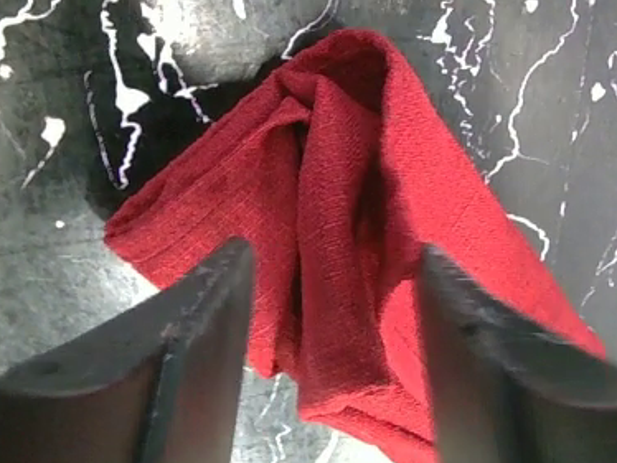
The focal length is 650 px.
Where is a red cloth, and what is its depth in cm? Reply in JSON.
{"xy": [335, 167], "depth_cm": 16.3}
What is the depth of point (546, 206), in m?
0.251
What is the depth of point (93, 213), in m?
0.176
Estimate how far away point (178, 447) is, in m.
0.081
